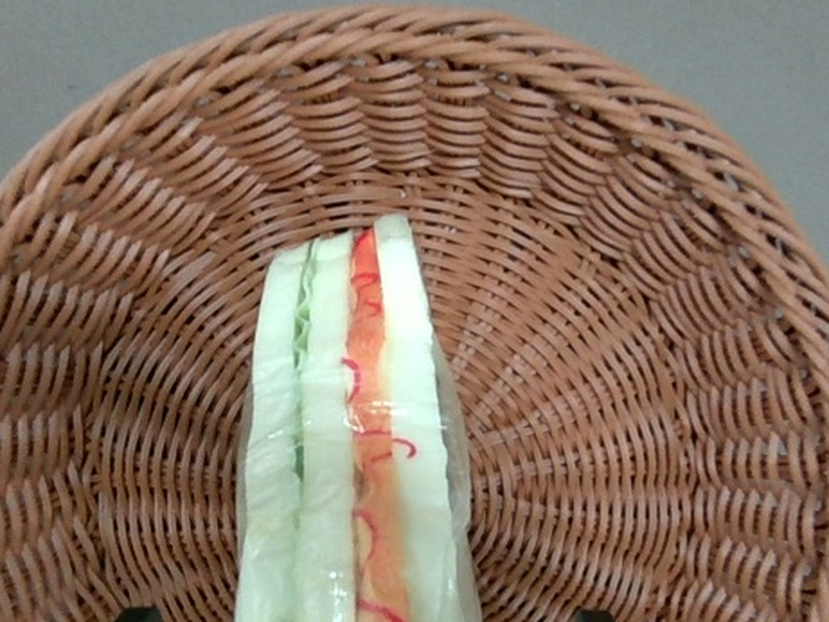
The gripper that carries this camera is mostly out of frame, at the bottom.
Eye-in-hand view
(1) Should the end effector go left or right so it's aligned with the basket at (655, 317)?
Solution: Right
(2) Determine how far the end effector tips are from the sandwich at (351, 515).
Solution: 2.9cm
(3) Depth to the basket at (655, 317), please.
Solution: 24.3cm
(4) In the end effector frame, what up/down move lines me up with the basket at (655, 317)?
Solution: Up: 6.6cm
